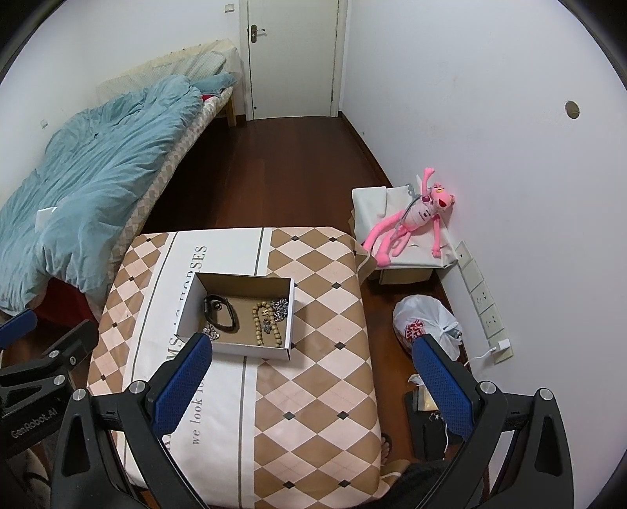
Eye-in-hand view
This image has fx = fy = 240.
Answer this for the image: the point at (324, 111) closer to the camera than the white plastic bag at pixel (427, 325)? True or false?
false
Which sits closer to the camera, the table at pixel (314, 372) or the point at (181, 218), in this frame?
the table at pixel (314, 372)
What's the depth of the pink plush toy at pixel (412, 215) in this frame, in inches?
~34.0 in
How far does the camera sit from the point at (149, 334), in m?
~0.384 m
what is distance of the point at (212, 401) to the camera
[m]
~0.327 m
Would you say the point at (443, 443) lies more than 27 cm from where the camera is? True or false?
true
